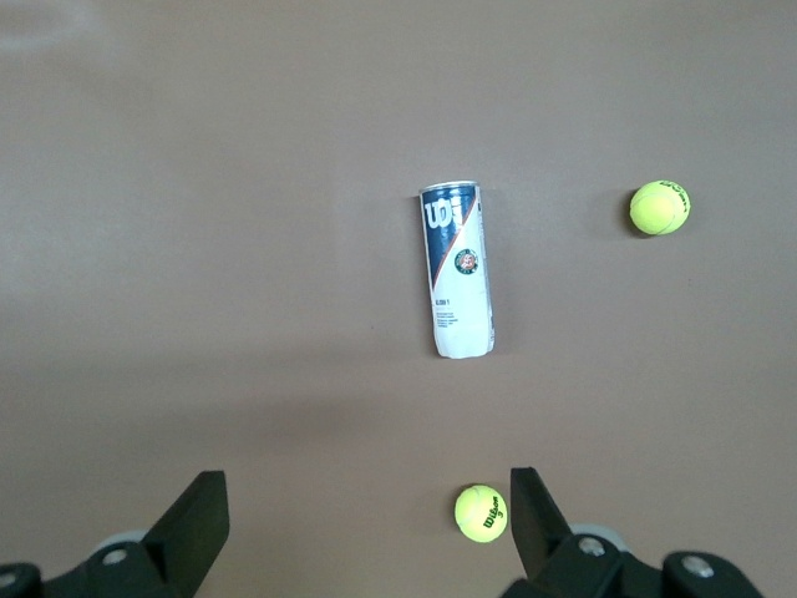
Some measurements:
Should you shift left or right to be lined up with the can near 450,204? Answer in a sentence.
For alignment with the can near 450,204, the direction of travel is right.
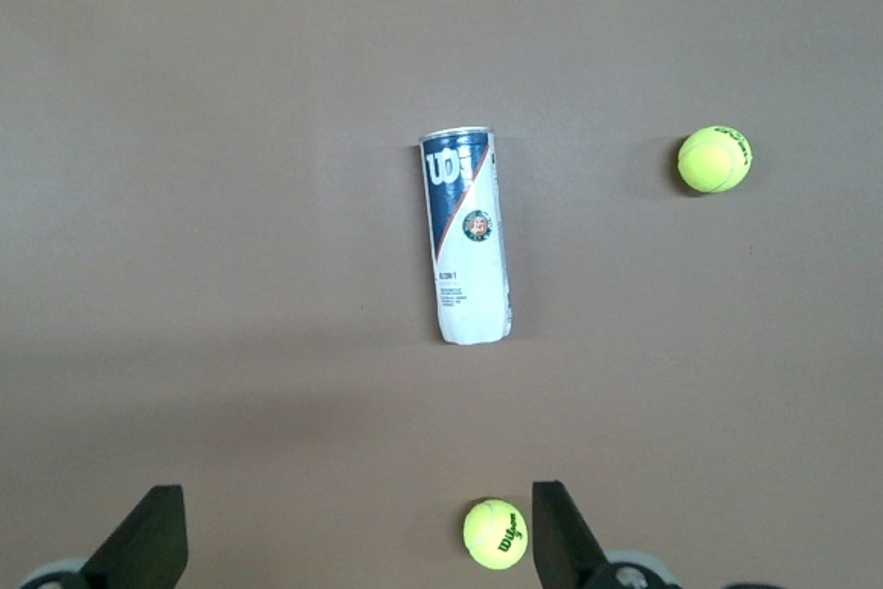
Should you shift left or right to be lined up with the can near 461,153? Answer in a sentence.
For alignment with the can near 461,153, the direction of travel is right.
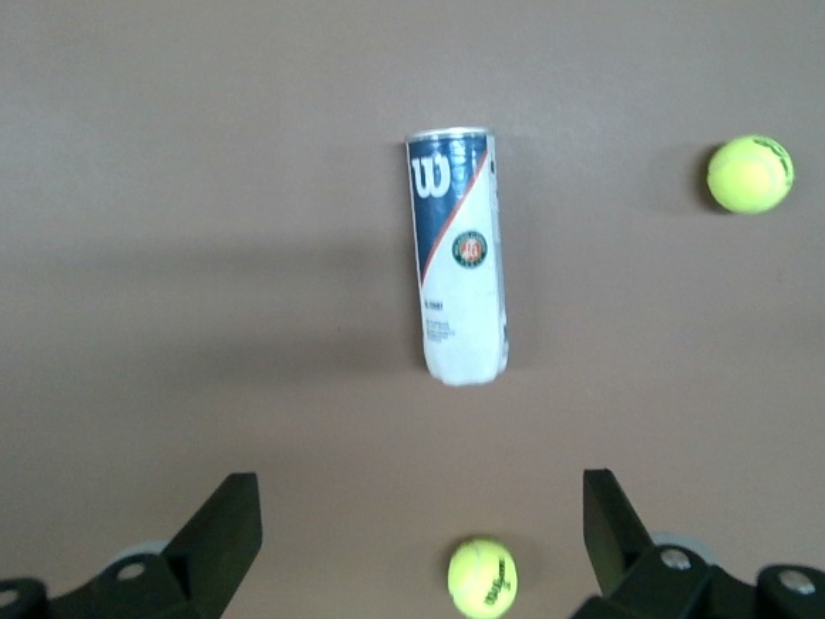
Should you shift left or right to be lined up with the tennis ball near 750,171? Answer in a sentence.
For alignment with the tennis ball near 750,171, the direction of travel is right.
